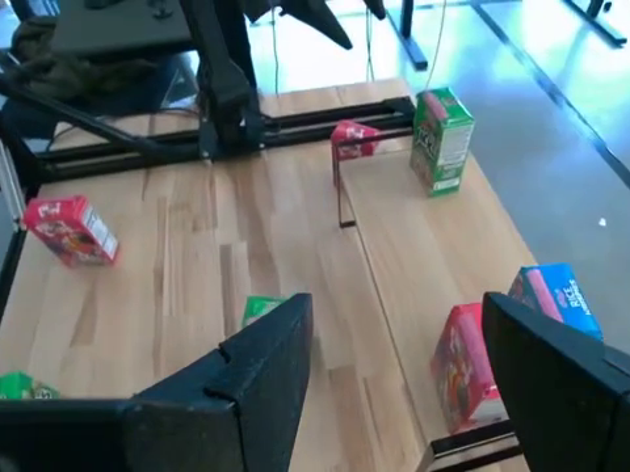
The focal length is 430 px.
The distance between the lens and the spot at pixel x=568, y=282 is 32.7 centimetres.
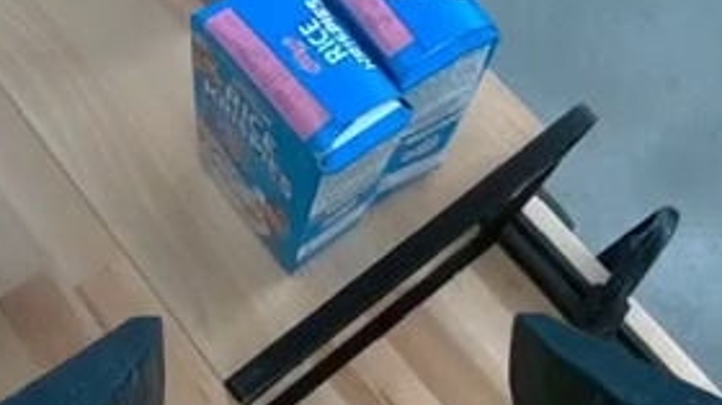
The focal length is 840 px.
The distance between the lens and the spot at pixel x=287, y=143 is 27.3 centimetres.
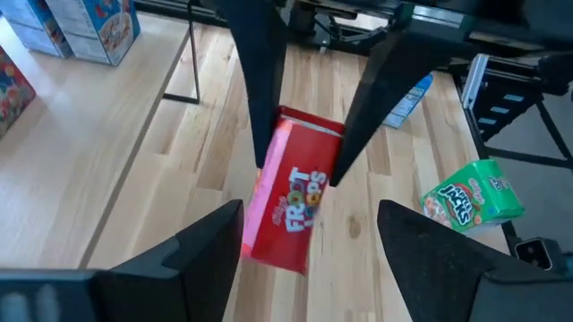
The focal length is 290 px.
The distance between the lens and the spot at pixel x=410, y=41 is 10.0 centimetres.
